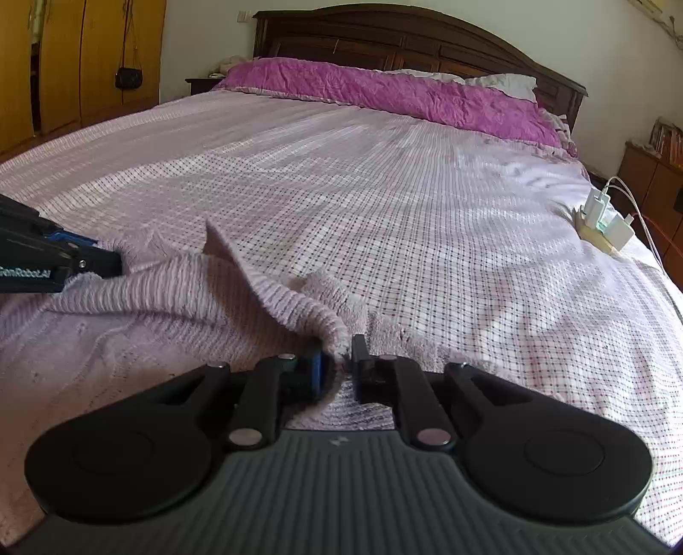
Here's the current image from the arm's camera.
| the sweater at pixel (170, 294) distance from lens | 0.142 m. |
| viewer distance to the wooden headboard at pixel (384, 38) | 1.538 m. |
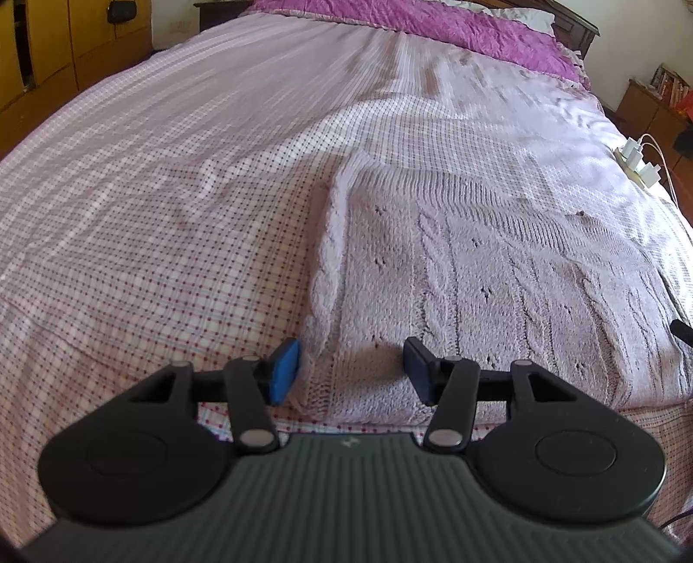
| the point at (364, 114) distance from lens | 0.386 m. |
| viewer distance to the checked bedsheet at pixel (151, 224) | 0.222 m. |
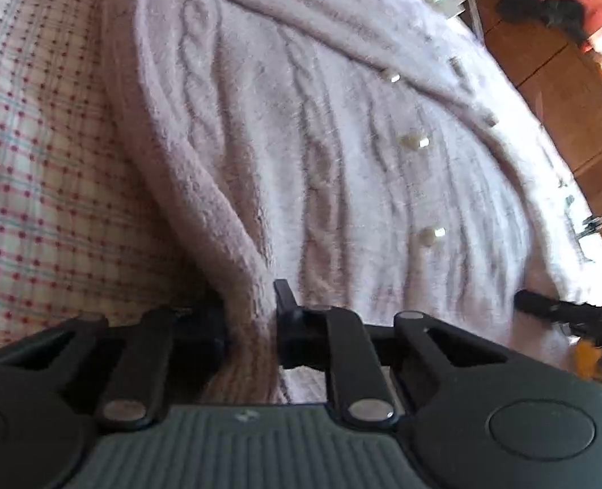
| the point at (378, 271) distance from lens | 0.218 m. |
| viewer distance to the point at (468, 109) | 0.419 m. |
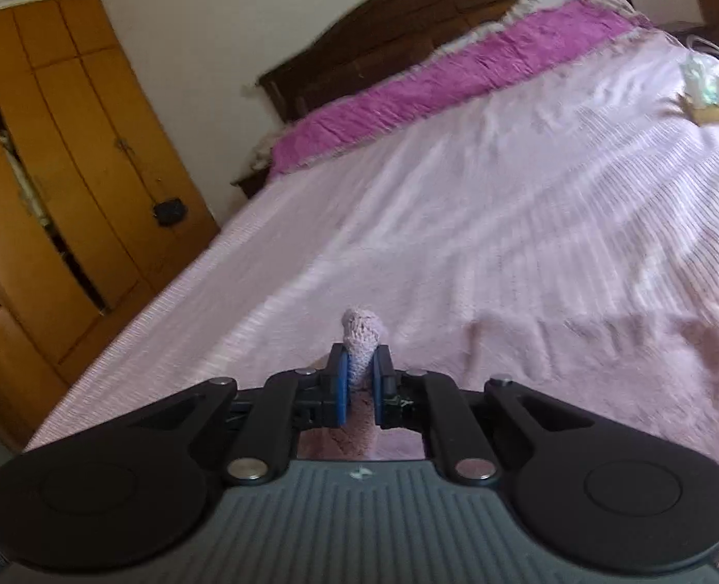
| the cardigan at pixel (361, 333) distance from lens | 0.143 m. |
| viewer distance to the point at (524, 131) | 0.710 m. |
